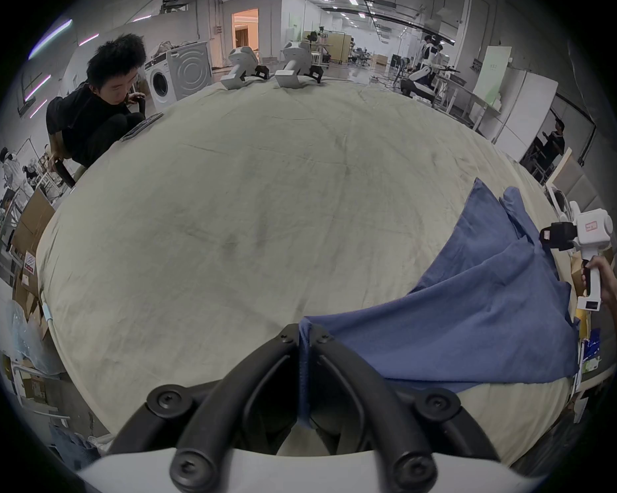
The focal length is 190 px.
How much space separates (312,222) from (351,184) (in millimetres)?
74

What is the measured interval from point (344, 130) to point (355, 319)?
0.305 metres

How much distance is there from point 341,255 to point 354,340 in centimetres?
7.1

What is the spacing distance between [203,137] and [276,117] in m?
0.143

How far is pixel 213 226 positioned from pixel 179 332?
0.335ft

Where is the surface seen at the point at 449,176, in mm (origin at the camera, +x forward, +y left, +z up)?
(252, -245, 122)

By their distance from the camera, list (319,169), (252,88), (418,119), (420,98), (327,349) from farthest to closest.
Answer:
1. (420,98)
2. (252,88)
3. (418,119)
4. (319,169)
5. (327,349)

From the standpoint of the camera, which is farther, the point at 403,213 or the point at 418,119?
the point at 418,119

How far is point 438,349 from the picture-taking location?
123mm

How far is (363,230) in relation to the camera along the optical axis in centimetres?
17.5

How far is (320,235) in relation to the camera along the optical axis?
16.9cm

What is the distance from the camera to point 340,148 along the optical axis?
249mm

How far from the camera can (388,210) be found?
19.2 centimetres

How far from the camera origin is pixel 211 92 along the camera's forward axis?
1.552 ft

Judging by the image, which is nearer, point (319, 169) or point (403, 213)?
point (403, 213)

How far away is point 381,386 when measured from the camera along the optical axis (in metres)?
0.053

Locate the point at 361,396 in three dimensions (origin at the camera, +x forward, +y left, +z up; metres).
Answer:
(0.050, -0.019, -0.052)

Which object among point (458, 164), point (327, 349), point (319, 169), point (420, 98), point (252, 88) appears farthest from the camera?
point (420, 98)

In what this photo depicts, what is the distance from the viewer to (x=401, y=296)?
144mm

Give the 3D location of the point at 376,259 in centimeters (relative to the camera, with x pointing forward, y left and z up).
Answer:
(16.0, -6.0, -1.1)

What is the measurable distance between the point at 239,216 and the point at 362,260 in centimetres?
12.3

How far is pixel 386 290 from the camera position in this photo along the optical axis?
146 millimetres

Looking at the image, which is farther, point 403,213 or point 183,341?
point 403,213
